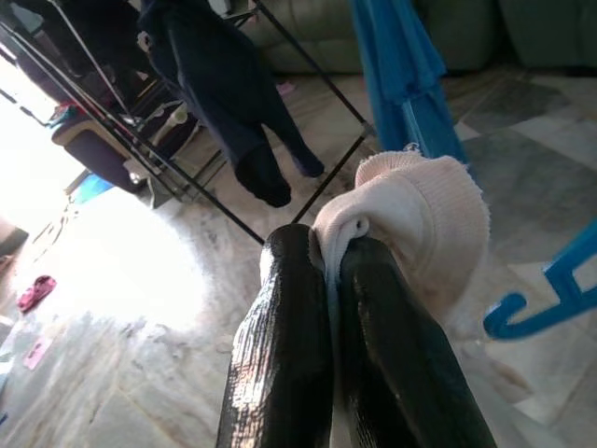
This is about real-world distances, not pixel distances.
the spot at pixel (191,325) → the spot at pixel (187,389) length - 205 mm
sensor-to-spot at pixel (363,336) distance - 61 mm
the spot at pixel (402,187) z distance from camera - 92 mm
the spot at pixel (310,318) depth estimate - 61 mm
